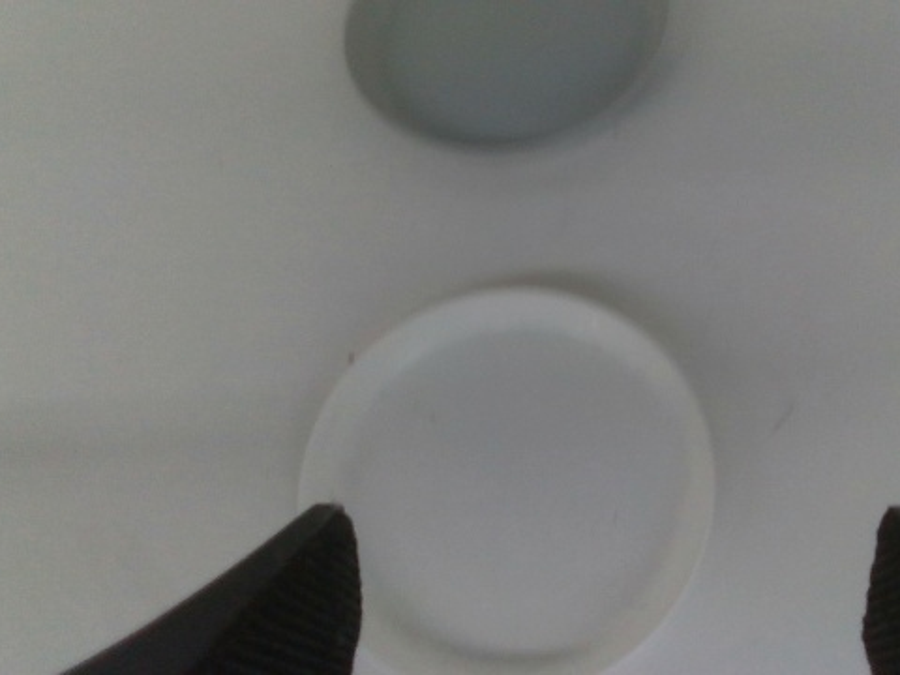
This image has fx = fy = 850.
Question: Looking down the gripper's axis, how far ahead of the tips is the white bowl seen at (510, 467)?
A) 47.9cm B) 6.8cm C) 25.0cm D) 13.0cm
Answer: C

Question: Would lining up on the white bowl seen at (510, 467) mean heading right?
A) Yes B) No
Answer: B

